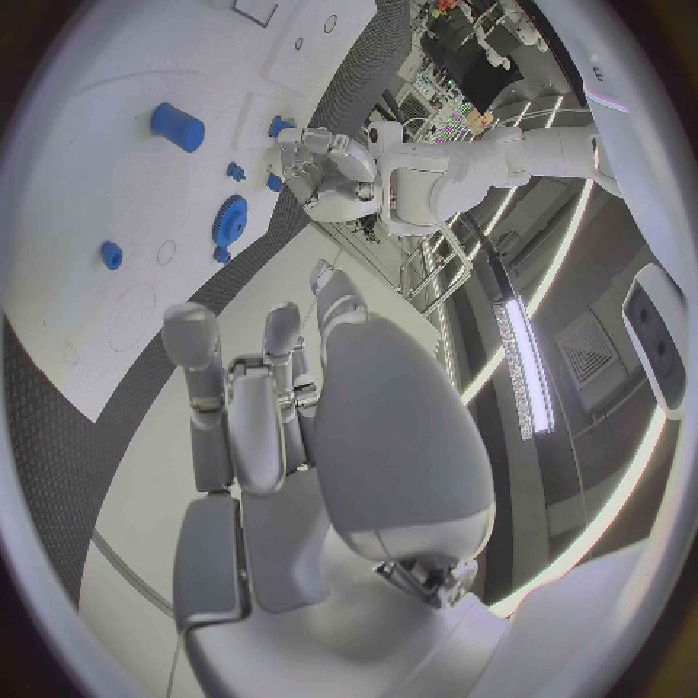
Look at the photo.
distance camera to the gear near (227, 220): 0.210 m
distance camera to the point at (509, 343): 0.520 m
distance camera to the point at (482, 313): 2.300 m
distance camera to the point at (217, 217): 0.198 m
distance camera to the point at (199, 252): 0.205 m
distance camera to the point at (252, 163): 0.196 m
